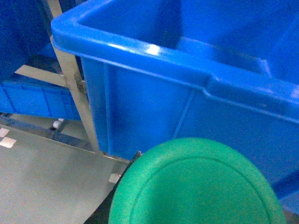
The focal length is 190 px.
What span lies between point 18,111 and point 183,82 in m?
0.838

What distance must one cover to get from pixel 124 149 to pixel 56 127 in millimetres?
633

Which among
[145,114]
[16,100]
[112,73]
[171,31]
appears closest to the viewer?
[112,73]

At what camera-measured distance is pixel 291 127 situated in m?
0.139

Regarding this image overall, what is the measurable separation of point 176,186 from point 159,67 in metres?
0.078

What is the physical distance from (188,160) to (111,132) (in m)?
0.138

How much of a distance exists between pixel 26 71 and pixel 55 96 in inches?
12.69

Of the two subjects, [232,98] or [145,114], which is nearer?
[232,98]

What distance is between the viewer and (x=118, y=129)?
0.682ft

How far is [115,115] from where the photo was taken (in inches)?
7.51

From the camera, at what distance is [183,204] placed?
81 mm

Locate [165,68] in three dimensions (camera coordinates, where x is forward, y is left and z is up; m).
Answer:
(0.126, -0.008, 0.033)

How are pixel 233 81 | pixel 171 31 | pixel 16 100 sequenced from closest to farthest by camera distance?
1. pixel 233 81
2. pixel 171 31
3. pixel 16 100

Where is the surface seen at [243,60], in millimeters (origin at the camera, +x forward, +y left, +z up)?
(536, -255, 164)

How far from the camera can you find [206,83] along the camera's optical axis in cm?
12.7

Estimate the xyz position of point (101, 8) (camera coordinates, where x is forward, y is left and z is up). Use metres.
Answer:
(0.168, 0.047, 0.098)

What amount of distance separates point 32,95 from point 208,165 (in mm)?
775

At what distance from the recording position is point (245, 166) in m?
0.084

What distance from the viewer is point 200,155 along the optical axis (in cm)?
8.6

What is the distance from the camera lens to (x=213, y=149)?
87mm

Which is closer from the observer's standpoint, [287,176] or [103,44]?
[103,44]

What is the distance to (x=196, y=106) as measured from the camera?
5.91 inches

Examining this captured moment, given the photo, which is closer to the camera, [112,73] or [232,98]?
[232,98]
